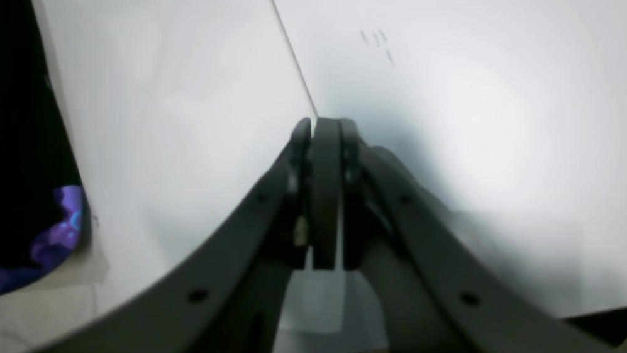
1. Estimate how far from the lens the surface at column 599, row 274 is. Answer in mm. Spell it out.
one hundred twenty-three millimetres
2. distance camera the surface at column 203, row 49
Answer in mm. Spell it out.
one hundred sixty-four millimetres
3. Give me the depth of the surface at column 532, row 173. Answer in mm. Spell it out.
one hundred twenty-six millimetres
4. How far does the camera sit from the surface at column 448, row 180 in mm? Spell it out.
one hundred thirty-seven millimetres
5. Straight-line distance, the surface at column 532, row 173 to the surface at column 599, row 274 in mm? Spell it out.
forty-five millimetres
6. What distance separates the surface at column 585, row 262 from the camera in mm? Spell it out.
one hundred twenty-five millimetres
